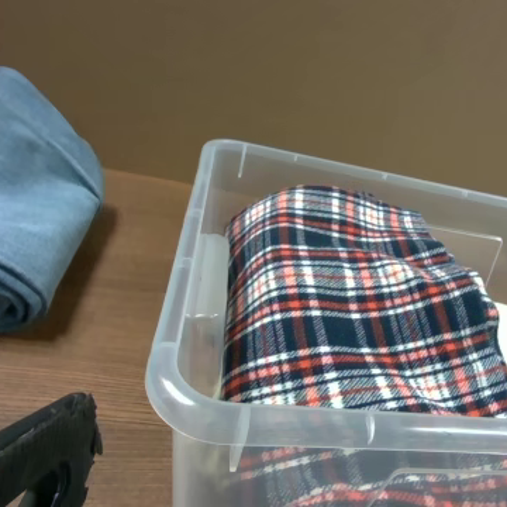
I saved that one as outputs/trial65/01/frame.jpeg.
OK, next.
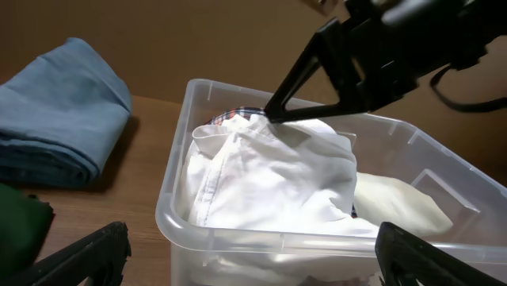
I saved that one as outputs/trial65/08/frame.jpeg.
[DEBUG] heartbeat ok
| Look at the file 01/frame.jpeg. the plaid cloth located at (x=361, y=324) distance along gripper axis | 14.5 cm |
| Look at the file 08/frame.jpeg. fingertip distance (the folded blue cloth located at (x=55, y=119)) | 34.9 cm |
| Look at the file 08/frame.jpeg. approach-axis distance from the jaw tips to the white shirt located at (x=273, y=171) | 11.4 cm |
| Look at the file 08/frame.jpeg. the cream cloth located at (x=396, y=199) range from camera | 36.1 cm |
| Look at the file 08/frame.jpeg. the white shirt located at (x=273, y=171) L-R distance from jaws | right 1.7 cm |
